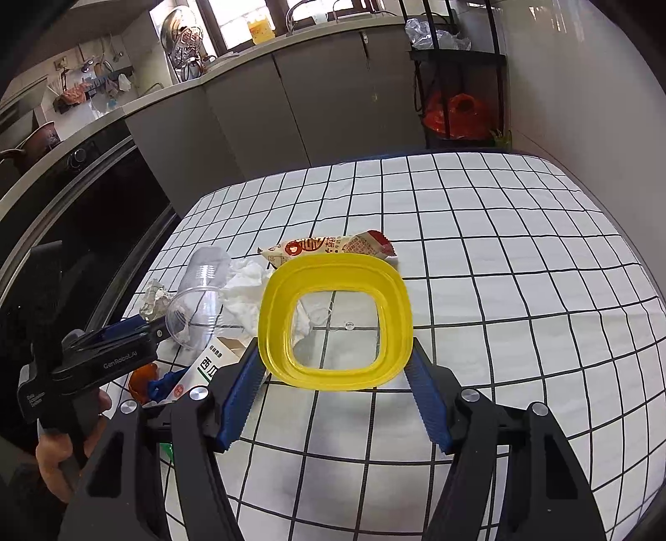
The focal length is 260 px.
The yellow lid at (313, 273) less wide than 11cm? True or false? true
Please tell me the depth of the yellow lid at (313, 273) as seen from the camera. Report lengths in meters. Roughly 0.138m from the viewpoint.
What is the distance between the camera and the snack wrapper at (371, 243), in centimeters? Depth: 20.1cm.
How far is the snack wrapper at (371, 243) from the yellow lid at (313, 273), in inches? It comes to 3.2in.
